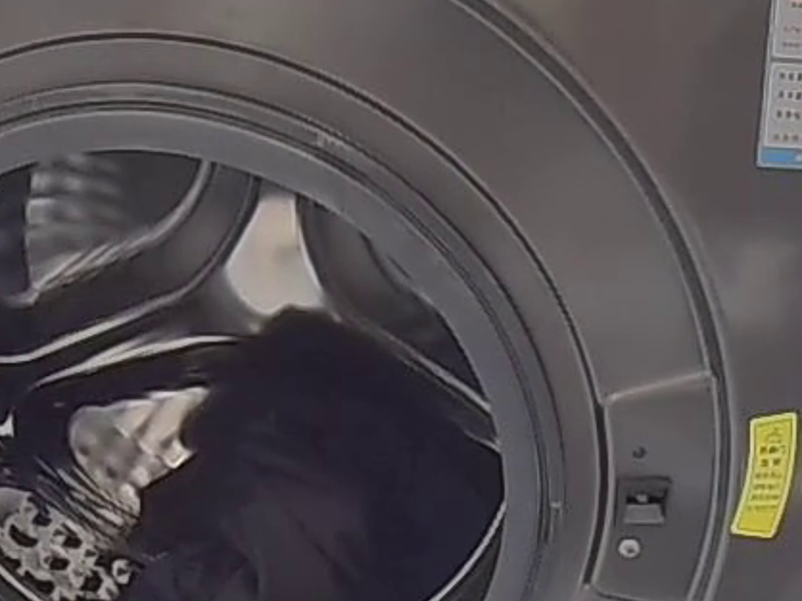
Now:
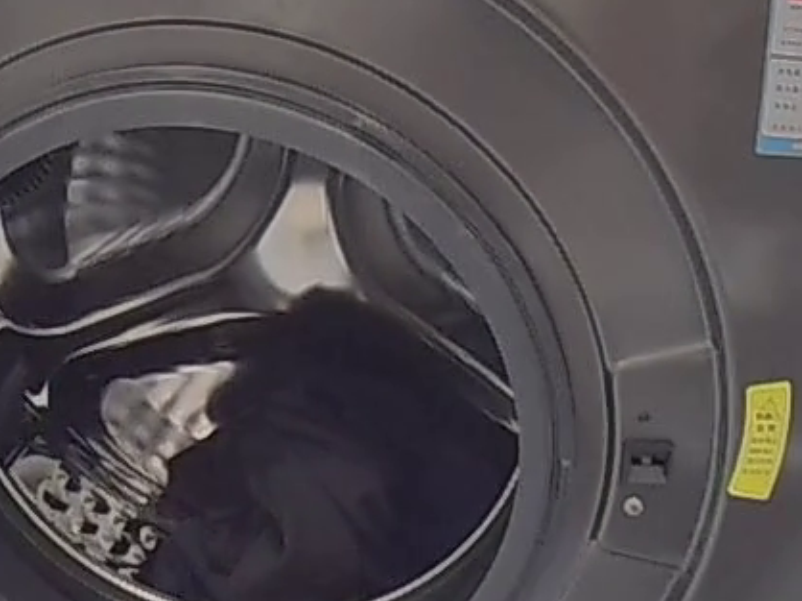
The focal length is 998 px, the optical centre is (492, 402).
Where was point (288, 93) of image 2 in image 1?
[246, 112]
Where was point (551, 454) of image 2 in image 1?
[539, 493]
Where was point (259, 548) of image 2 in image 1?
[234, 589]
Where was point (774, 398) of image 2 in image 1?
[779, 430]
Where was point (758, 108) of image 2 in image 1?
[758, 116]
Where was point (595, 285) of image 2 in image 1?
[584, 309]
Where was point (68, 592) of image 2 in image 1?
out of view
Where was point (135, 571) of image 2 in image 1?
out of view
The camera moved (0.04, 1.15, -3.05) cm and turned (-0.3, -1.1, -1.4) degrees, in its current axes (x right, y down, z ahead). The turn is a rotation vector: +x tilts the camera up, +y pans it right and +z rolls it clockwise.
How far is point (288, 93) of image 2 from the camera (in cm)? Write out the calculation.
In image 1: (246, 112)
Lens distortion: too large to triangulate
Estimated depth ≈ 35.7 cm
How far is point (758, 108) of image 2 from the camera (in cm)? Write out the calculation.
In image 1: (758, 116)
Lens distortion: too large to triangulate
Estimated depth ≈ 35.4 cm
